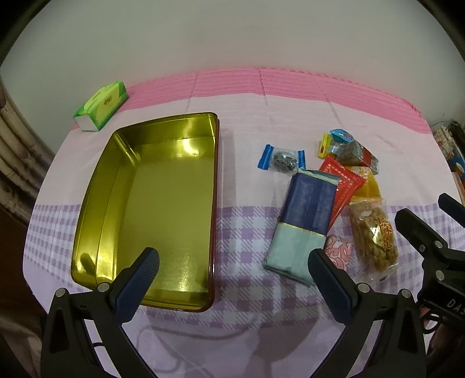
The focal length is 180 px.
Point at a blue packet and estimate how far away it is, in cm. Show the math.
Location: (276, 159)
Endpoints: (280, 171), (284, 148)
Apparent span = sqrt((284 - 280)^2 + (171 - 148)^2) = 23 px
Actual span ≈ 3.1 cm
Depth = focal length * actual span / apparent span = 180 * 3.1 / 23 = 24.3 cm
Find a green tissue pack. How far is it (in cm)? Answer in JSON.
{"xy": [91, 117], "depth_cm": 28.1}
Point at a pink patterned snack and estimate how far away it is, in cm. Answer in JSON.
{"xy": [338, 248], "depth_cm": 15.7}
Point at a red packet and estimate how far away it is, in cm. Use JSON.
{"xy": [351, 181], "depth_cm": 18.2}
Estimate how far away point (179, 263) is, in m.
0.182
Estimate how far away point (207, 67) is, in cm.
38.3
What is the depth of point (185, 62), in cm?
36.5
